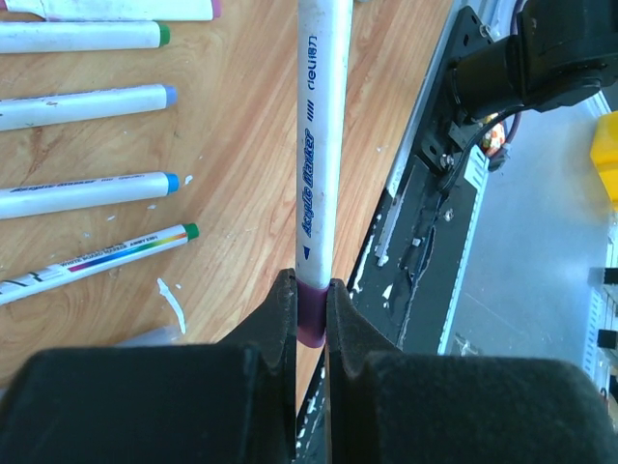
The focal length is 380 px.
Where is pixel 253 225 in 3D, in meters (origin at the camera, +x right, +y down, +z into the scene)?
(-0.039, -0.006, 0.241)

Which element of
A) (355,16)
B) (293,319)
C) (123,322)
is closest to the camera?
(293,319)

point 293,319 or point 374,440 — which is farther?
point 293,319

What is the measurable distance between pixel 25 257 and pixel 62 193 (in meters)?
0.033

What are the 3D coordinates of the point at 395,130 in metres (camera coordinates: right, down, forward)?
(0.070, -0.092, 0.330)

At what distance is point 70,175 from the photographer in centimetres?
18.2

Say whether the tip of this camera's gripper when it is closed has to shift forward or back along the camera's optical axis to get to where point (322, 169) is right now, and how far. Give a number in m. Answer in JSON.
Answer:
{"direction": "back", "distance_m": 0.043}

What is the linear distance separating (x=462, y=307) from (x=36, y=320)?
34.2 centimetres

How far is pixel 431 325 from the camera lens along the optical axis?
1.117 ft

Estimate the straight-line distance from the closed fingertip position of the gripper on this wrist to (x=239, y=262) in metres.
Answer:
0.096

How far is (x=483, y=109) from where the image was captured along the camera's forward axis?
353 mm

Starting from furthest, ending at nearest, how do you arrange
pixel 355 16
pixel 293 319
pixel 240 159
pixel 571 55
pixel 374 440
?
pixel 355 16 → pixel 571 55 → pixel 240 159 → pixel 293 319 → pixel 374 440

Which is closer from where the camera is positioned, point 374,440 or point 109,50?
point 374,440

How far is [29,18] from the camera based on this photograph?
17.4cm

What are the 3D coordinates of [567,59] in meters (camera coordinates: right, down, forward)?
(0.181, -0.126, 0.267)

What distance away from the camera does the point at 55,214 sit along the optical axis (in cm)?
17.7

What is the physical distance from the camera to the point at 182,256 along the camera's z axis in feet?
0.698

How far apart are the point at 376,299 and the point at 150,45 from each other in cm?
23.1

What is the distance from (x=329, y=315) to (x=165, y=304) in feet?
0.449

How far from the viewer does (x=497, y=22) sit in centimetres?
45.9

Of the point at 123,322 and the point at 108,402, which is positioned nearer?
the point at 108,402

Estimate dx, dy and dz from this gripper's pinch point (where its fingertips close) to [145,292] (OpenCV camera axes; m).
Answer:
(-0.090, 0.012, 0.050)

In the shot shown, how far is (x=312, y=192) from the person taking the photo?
11.1cm

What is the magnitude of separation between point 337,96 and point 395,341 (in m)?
0.252

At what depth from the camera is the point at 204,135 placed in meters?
0.225

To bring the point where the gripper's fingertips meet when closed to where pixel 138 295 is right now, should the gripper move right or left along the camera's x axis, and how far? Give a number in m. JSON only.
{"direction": "left", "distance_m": 0.092}

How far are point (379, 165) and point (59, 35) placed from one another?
0.746 ft
